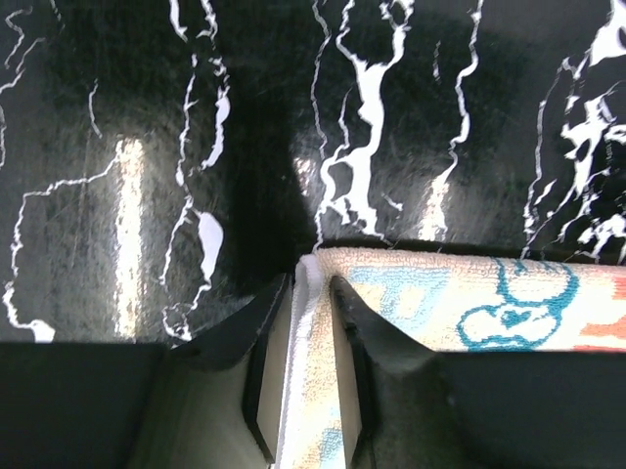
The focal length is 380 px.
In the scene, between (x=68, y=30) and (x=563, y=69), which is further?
(x=563, y=69)

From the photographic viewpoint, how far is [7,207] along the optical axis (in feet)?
0.403

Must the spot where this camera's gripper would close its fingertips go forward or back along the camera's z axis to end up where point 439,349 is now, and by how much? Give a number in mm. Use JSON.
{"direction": "forward", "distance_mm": 20}

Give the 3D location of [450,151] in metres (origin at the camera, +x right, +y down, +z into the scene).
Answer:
(0.053, -0.034, 0.148)

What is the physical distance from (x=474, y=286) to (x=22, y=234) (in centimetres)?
17.1

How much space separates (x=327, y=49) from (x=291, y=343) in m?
0.111

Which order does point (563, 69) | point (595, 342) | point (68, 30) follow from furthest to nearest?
point (595, 342), point (563, 69), point (68, 30)

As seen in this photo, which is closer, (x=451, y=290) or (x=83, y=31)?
(x=83, y=31)

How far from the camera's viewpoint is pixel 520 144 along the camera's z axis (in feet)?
0.502

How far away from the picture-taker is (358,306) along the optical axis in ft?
0.360

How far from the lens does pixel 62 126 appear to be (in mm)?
118

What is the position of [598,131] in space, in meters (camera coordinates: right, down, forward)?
(0.119, -0.045, 0.158)

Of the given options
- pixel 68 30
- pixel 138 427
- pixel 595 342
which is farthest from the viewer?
pixel 595 342

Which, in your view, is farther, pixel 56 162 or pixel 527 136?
pixel 527 136

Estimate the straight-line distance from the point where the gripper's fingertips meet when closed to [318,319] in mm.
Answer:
15

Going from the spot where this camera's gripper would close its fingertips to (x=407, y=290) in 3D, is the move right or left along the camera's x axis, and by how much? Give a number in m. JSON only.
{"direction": "right", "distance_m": 0.040}

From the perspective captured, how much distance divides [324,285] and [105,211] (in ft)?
0.271

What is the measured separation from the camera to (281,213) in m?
0.142

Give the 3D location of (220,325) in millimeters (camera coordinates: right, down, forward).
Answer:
(-23, 22, 94)

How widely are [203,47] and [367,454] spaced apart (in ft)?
0.393

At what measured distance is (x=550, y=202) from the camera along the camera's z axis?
0.543 feet

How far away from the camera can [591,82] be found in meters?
0.150

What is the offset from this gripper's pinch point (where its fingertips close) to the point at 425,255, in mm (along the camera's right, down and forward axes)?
(48, -12, 9)

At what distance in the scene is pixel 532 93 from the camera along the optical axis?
0.146 m

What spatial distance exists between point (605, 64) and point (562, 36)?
24 millimetres

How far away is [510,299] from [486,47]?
103 mm

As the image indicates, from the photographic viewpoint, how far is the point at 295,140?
13.4cm
